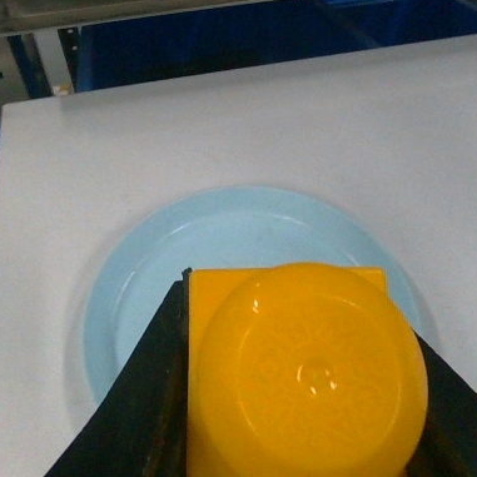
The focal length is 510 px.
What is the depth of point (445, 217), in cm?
34.0
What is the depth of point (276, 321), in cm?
6.6
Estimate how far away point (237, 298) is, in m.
0.071
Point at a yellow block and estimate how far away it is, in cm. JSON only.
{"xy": [307, 372], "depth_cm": 6.3}
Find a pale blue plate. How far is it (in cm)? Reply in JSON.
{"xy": [227, 241], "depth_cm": 31.9}
